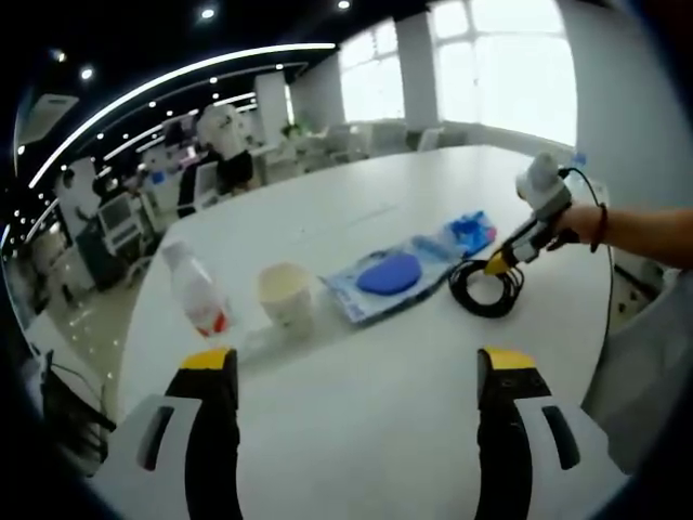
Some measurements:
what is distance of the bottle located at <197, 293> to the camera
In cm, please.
18.8 centimetres
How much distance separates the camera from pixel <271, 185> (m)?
0.952 metres
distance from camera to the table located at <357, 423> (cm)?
18.3 centimetres
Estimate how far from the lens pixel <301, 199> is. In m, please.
0.726 metres
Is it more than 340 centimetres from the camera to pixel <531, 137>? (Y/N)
N
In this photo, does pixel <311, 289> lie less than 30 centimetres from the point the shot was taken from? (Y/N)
N
